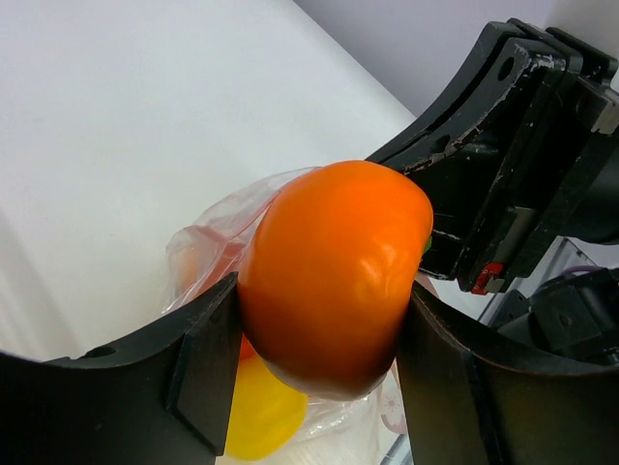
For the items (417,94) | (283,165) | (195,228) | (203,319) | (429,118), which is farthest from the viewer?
(417,94)

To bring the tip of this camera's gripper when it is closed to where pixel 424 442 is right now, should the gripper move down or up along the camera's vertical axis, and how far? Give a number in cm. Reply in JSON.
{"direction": "down", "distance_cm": 3.7}

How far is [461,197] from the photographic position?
16.2 cm

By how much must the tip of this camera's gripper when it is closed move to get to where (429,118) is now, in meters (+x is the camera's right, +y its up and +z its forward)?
(0.051, 0.070, 0.019)

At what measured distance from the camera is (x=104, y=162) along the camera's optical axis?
374 mm

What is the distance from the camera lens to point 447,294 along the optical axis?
1.515 ft

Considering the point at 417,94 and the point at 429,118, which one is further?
the point at 417,94

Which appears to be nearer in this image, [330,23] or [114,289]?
[114,289]

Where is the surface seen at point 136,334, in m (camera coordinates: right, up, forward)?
(-0.042, -0.024, 0.088)

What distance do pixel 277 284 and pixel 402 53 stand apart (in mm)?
678

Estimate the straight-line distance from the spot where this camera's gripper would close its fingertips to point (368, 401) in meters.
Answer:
0.250

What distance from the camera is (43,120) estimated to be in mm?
372

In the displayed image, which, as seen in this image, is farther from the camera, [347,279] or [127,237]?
[127,237]

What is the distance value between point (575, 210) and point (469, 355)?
0.338 feet

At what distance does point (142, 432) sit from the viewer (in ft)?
0.214

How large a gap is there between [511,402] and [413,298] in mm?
60

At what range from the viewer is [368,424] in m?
0.340

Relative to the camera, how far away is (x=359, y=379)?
11.2cm

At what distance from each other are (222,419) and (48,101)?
16.41 inches

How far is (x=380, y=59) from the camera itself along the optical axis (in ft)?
2.317

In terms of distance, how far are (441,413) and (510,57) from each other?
0.119 meters

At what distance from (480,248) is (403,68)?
0.615 m

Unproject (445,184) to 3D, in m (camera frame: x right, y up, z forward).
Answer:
(0.055, 0.020, 0.158)

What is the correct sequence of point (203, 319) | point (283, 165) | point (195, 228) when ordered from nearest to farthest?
point (203, 319) < point (195, 228) < point (283, 165)

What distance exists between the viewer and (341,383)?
0.367 feet

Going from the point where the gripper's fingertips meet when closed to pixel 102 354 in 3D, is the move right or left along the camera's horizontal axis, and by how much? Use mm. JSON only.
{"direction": "left", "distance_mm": 42}

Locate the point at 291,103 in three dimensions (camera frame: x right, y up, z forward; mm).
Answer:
(-33, 188, 546)
